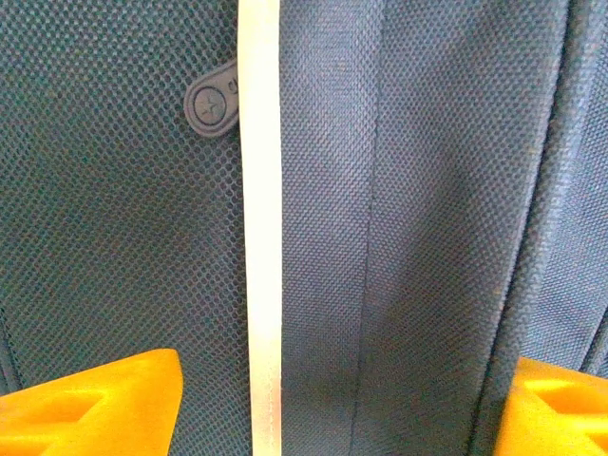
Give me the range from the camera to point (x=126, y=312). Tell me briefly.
Roughly 105 mm.
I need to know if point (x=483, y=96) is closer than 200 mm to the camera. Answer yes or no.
Yes
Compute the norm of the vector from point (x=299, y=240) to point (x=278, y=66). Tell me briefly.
Somewhere around 40 mm.
